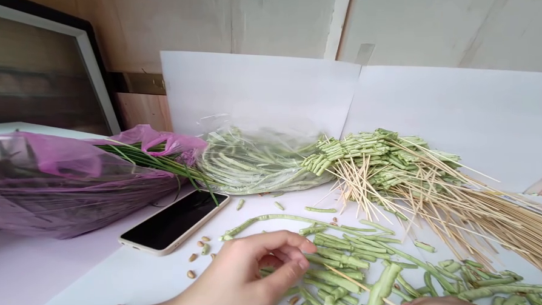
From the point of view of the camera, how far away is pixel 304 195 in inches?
15.65

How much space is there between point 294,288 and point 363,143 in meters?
0.350

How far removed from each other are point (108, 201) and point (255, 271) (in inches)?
9.66

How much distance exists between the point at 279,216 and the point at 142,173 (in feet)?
0.759

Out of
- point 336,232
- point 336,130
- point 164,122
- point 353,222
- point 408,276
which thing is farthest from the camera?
point 164,122

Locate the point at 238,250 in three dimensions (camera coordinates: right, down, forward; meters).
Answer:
(-0.026, 0.105, 0.143)

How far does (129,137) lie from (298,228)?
406mm

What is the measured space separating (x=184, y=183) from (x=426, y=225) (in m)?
0.458

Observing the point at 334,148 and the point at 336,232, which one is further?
the point at 334,148

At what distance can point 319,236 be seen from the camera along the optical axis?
0.268m

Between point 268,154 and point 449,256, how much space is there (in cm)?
38.1

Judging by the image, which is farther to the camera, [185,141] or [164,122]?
[164,122]

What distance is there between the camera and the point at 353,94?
0.476 metres

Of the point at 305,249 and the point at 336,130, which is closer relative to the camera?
the point at 305,249

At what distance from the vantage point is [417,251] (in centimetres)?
25.1

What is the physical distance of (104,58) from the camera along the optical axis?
577mm

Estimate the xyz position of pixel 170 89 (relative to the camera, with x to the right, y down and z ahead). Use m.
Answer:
(-0.278, -0.232, 0.557)

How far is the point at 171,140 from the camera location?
1.202 ft

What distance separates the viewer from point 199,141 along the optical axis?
39.1 centimetres

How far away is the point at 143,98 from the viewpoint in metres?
0.613

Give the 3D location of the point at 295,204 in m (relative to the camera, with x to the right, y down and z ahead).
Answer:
(0.047, 0.137, 0.356)

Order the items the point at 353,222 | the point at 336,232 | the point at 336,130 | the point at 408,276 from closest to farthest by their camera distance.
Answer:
the point at 408,276, the point at 336,232, the point at 353,222, the point at 336,130

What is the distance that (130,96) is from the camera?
24.30 inches
